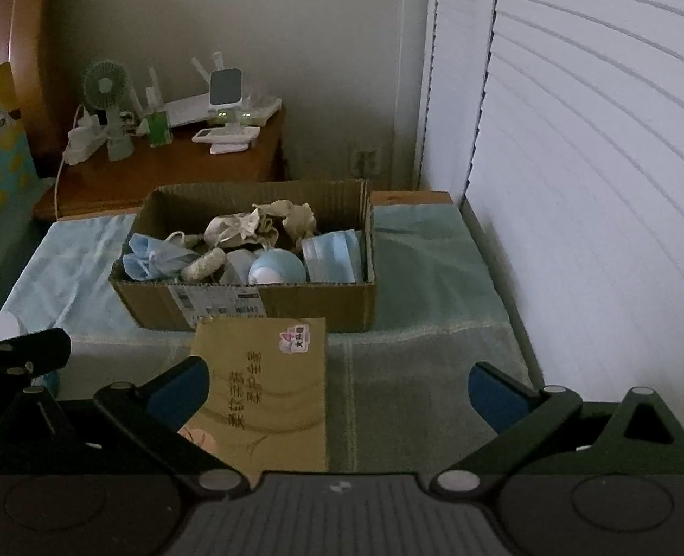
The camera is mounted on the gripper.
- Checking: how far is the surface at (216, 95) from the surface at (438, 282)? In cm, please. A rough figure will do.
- 58 cm
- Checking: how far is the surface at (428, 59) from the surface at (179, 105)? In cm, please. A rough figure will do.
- 58 cm
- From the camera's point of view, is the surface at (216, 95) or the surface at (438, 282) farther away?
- The surface at (216, 95)
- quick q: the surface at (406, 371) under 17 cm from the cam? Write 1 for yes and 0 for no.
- 0
